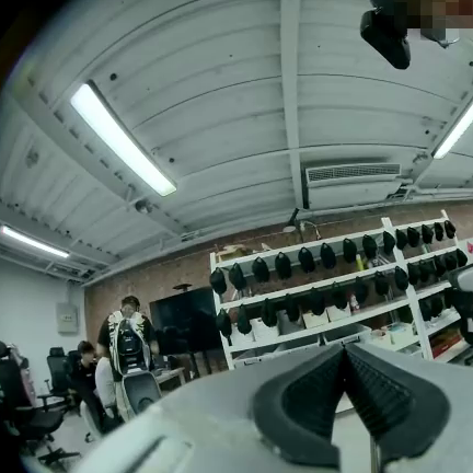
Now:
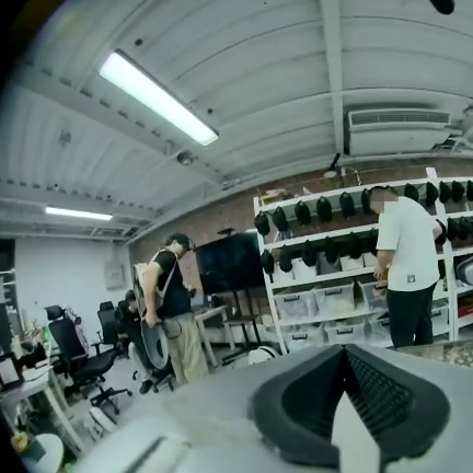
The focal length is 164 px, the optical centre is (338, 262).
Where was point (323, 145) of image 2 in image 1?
[282, 199]
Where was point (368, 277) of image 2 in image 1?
[334, 332]
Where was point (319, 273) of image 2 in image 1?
[281, 333]
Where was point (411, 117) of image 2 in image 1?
[364, 171]
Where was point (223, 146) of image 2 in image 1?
[183, 196]
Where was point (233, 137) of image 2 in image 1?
[193, 189]
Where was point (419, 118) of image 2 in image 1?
[372, 172]
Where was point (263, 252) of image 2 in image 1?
[219, 312]
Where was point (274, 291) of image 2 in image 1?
[233, 355]
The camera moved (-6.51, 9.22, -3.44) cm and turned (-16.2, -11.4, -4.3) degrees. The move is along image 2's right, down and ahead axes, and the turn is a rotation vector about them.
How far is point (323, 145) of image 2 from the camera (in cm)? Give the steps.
In image 1: (282, 199)
Lens distortion: too large to triangulate
Depth ≈ 210.4 cm
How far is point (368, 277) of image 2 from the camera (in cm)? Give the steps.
In image 1: (334, 332)
Lens distortion: small
Corrected for the turn = (334, 332) rotated by (16.2, 11.4, 4.3) degrees = (363, 283)
Disparity in y = 283 - 277 = 6 px, too small to triangulate
Depth ≈ 189.6 cm
